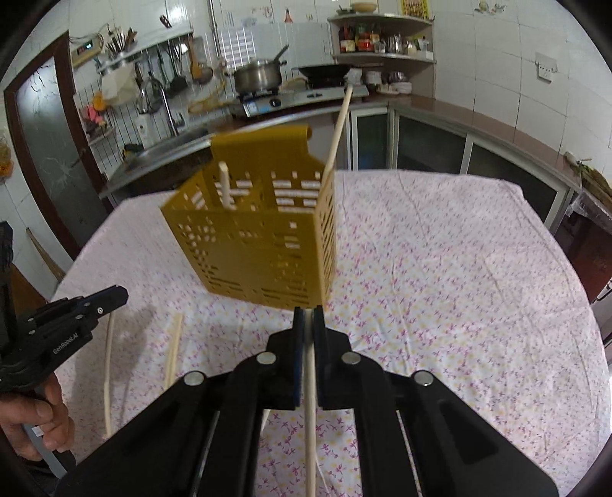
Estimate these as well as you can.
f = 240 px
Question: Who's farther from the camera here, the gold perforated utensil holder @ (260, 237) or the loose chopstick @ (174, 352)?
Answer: loose chopstick

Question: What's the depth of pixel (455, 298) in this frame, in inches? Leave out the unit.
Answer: 9.0

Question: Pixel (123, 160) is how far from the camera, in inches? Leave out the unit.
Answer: 38.6

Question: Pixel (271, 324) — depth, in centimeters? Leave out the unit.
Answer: 23.7

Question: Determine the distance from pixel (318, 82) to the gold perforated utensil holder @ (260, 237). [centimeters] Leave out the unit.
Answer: 129.8

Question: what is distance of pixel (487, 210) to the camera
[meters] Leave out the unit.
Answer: 0.328

